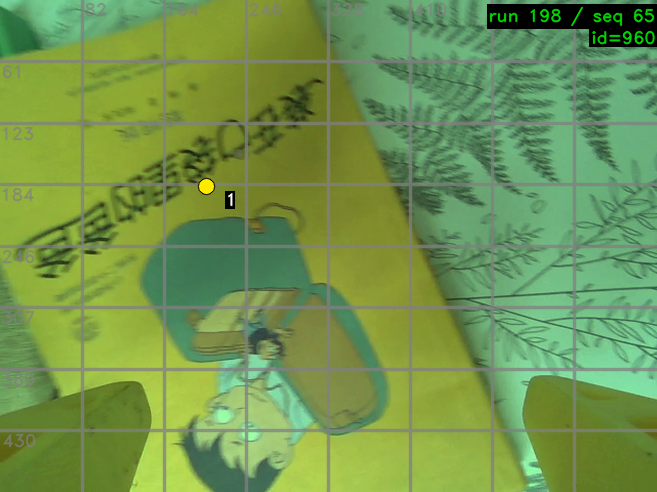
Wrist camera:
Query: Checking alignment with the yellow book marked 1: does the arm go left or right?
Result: left
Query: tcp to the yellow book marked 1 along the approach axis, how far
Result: roughly 81 millimetres
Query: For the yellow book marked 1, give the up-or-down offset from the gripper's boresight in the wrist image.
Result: 27 millimetres up
